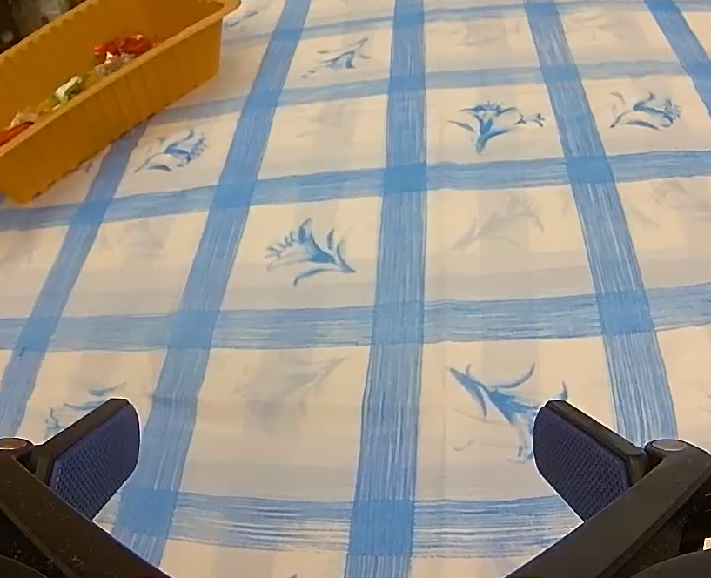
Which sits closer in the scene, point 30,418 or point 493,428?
point 493,428

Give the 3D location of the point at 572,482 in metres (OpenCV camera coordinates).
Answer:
(0.040, 0.036, 0.112)

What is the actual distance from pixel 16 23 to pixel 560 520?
1.59 metres

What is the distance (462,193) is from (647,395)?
17.4cm

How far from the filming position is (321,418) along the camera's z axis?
0.32 metres

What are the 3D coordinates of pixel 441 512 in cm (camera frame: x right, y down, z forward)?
(3.9, 10.0, 27.8)

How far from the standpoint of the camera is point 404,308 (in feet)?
1.16

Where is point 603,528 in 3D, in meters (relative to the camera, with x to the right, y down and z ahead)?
(0.029, 0.028, 0.069)

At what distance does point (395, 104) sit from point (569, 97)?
131mm

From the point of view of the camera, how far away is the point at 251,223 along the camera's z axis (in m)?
0.42

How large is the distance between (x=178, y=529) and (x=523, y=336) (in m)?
0.20

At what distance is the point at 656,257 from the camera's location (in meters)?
0.34

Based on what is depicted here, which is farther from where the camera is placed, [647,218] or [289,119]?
[289,119]

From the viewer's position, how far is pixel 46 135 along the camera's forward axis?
17.97 inches

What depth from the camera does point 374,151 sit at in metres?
0.44

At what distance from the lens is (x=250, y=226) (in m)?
0.42

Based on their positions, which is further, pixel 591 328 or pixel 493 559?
pixel 591 328

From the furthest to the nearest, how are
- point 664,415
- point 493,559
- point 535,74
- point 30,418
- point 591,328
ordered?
point 535,74
point 30,418
point 591,328
point 664,415
point 493,559

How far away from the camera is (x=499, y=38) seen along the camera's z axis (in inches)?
20.16

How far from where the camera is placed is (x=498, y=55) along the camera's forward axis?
0.49m

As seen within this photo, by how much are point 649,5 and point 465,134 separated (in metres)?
0.26

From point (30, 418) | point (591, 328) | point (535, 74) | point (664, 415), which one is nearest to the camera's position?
point (664, 415)

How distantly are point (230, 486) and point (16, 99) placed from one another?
49.3cm
